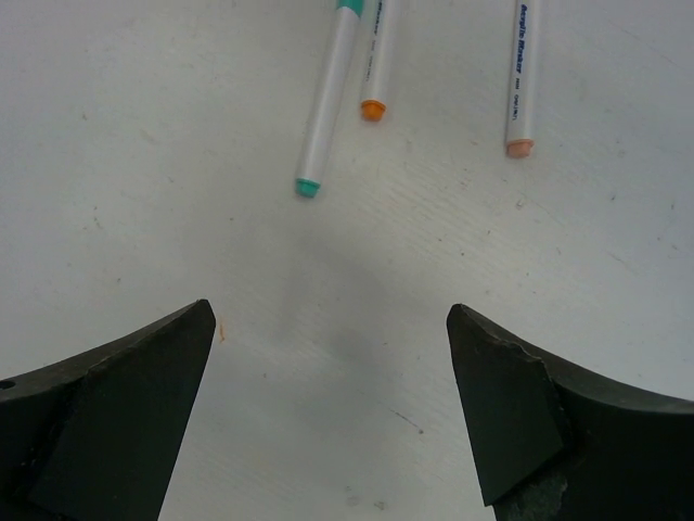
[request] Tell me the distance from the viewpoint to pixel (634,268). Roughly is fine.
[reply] approx. 22 cm
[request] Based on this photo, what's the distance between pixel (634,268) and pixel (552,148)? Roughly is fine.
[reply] approx. 8 cm
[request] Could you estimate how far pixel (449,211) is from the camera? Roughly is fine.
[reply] approx. 22 cm
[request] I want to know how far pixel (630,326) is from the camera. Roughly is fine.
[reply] approx. 22 cm
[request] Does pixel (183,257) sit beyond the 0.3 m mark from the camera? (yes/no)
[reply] no
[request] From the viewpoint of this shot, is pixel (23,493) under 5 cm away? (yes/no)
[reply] no
